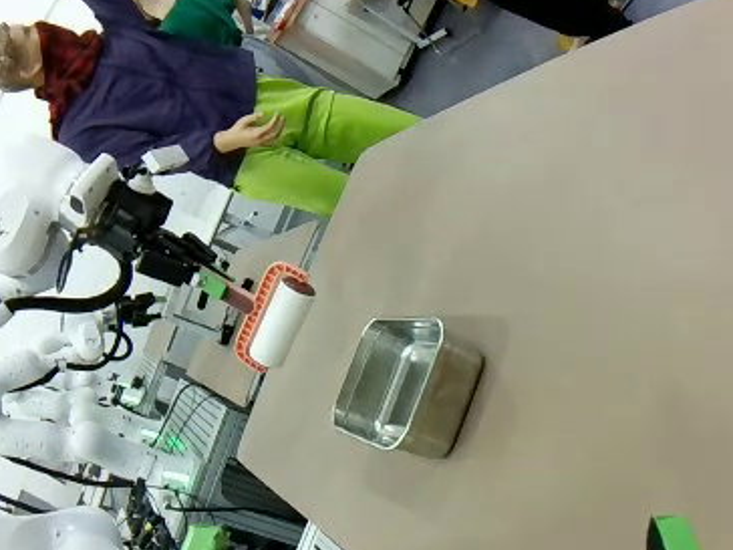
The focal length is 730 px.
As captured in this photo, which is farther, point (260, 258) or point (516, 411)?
point (260, 258)

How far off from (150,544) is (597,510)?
79.95 inches

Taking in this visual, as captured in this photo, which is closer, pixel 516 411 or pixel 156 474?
pixel 516 411

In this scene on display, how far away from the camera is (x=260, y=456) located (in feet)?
3.636

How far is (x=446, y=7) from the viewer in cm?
443.2

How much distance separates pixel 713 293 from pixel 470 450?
0.867ft

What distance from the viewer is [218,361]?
256.5cm

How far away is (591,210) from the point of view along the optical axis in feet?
2.035

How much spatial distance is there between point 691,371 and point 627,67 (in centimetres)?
35.6

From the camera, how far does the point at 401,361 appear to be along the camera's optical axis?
2.583 feet

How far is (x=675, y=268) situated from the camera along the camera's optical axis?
19.40 inches

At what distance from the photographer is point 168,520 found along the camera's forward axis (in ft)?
6.832

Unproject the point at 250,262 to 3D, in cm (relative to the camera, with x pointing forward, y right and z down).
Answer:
(275.8, -43.9, -5.0)

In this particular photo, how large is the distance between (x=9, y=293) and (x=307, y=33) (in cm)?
350.3

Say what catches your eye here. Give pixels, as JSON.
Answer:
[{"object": "pan", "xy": [401, 387]}]

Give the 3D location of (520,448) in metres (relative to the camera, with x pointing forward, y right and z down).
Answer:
(0.560, 0.121, 0.137)

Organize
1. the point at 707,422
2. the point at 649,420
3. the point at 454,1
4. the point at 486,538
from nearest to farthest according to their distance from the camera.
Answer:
1. the point at 707,422
2. the point at 649,420
3. the point at 486,538
4. the point at 454,1

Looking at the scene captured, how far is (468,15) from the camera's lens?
4060 mm
